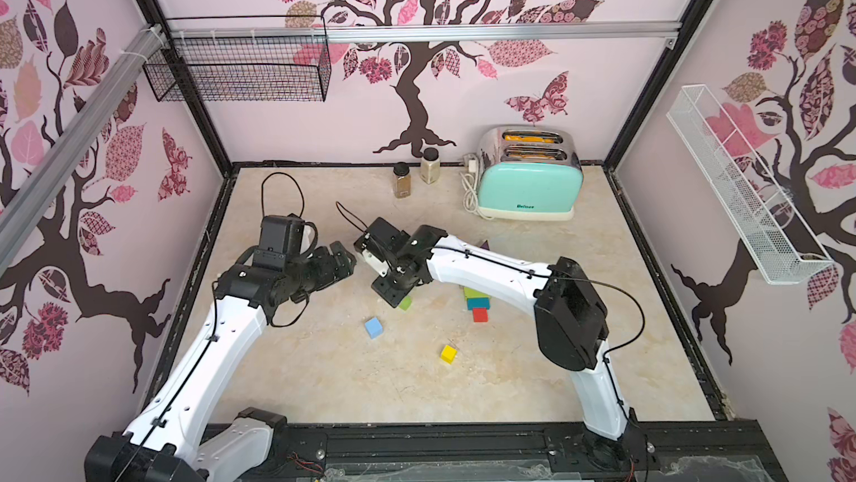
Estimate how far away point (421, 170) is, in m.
1.178
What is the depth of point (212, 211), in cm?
119.2
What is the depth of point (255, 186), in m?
1.210
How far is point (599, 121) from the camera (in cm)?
117.9
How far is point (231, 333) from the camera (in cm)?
48.5
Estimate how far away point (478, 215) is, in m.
1.091
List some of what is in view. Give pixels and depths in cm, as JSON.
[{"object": "small yellow cube block", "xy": [449, 354], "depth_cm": 85.7}, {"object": "mint green toaster", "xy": [534, 172], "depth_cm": 100.2}, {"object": "white toaster power cord", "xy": [471, 184], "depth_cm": 107.8}, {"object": "brown spice jar", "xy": [403, 186], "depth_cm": 112.7}, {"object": "pale spice jar", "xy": [430, 162], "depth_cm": 113.4}]
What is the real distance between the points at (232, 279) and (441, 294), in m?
0.555
